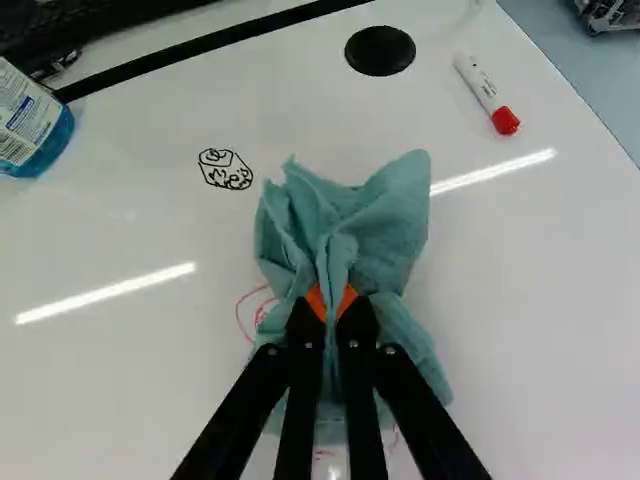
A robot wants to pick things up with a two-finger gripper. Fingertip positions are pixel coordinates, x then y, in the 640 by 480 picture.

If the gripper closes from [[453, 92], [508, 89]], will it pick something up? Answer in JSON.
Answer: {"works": true}

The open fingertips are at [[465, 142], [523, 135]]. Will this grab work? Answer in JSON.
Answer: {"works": false, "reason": "slips"}

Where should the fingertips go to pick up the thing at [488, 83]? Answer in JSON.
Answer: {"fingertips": [[458, 95], [506, 92]]}

